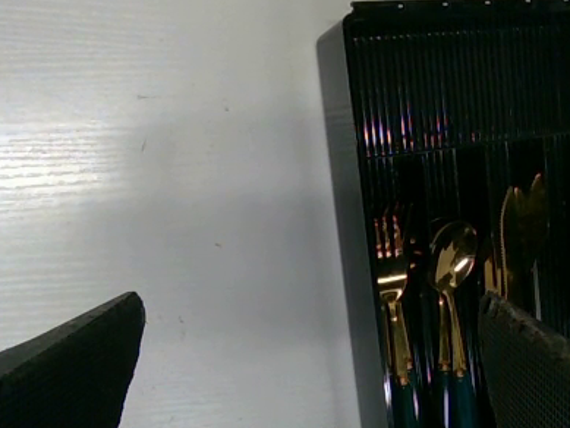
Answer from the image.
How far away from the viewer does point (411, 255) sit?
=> 35.0 centimetres
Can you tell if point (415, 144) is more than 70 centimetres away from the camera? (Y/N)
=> N
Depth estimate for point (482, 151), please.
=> 36.3 centimetres
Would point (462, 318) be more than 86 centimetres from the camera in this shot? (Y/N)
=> N
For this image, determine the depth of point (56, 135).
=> 31.7 centimetres
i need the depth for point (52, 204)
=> 32.0 centimetres
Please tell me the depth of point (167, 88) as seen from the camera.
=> 32.9 centimetres
